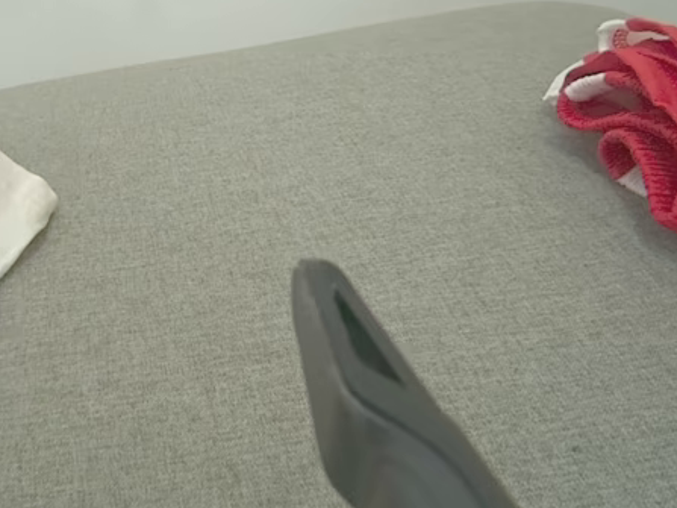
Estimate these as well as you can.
Operator: At what distance from the camera does pixel (538, 273) appear?
A: 7.3 cm
B: 27.6 cm
C: 14.2 cm
Robot: B
Operator: Now find how far pixel (35, 434) is from pixel (323, 235).
A: 8.6 cm
B: 13.1 cm
Robot: B
Operator: I need to know if pixel (638, 182) is closer than 70 cm to the camera.
A: No
B: Yes
Robot: B
Operator: Pixel (323, 235) — depth?
A: 59.7 cm
B: 29.0 cm
C: 123.0 cm
D: 14.0 cm
Robot: B
Operator: I'd like the distance from the camera to pixel (35, 434).
A: 6.9 cm
B: 12.1 cm
C: 21.2 cm
Robot: C
Operator: Distance of pixel (262, 454) from camera < 9 cm?
A: No
B: Yes
Robot: A
Operator: Estimate the camera's range to pixel (420, 290).
A: 26.8 cm
B: 8.1 cm
C: 14.7 cm
D: 4.4 cm
Robot: A
